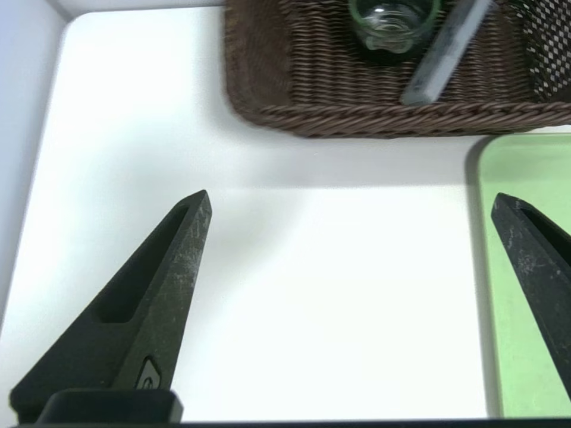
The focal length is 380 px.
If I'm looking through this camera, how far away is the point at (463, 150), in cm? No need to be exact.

34 centimetres or so.

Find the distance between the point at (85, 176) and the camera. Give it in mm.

Maybe 398 millimetres.

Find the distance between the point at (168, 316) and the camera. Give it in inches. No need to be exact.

I'd say 3 inches.

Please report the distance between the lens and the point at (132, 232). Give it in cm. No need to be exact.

Roughly 37 centimetres from the viewpoint.

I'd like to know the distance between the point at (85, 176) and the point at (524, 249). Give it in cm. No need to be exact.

I'd say 40 centimetres.

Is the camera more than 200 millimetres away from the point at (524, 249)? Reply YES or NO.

NO.

